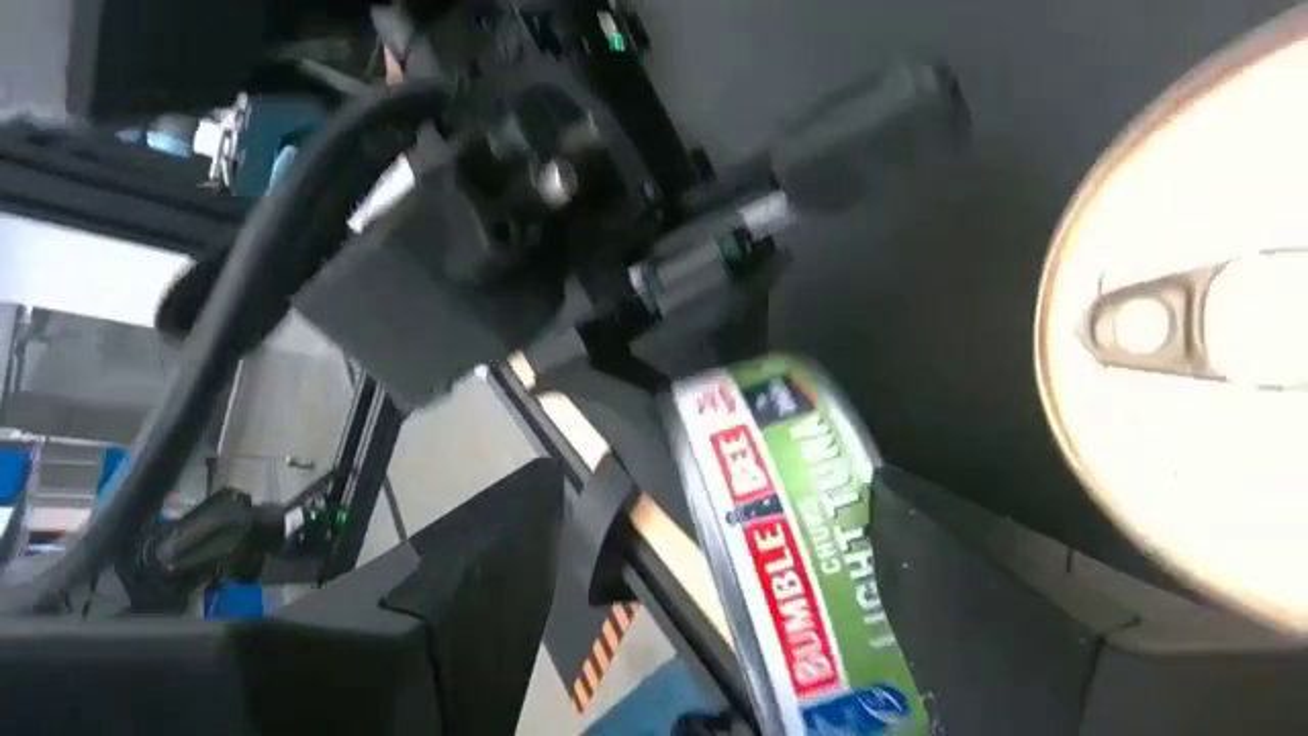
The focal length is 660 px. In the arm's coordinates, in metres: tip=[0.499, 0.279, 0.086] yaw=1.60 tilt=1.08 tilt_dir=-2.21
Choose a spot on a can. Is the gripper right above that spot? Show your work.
Can: at (773, 450)
Spot straight below the gripper: (988, 492)
Offset right in the image ≈ 0.000 m
Offset up in the image ≈ 0.006 m
Image right, in the arm's axes = (cos(yaw), sin(yaw)) = (cos(1.60), sin(1.60)) = (-0.029, 1.000)
Image up, in the arm's axes = (-sin(yaw), cos(yaw)) = (-1.000, -0.029)
Move = offset right * image right + offset up * image up = 0.000 * (-0.029, 1.000) + 0.006 * (-1.000, -0.029) = (-0.006, 0.000) m
Goal = tip + move = (0.499, 0.279) + (-0.006, 0.000) = (0.493, 0.279) m
Length of the move = sqrt((-0.006)^2 + 0.000^2) = 0.006 m
Lined up (within 0.02 m)? 0.006 < 0.02, so yes
